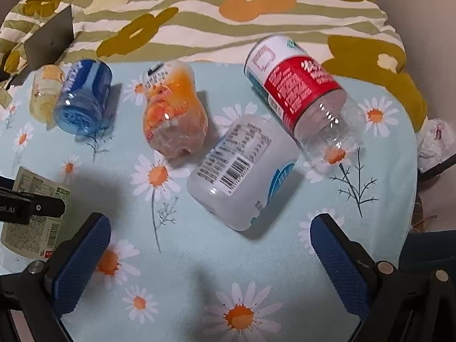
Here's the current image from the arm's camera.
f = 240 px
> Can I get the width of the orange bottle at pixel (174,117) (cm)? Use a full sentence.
The width of the orange bottle at pixel (174,117) is 5.3 centimetres.
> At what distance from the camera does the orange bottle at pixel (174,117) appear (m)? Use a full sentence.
From the viewpoint of this photo, the orange bottle at pixel (174,117) is 0.194 metres away.
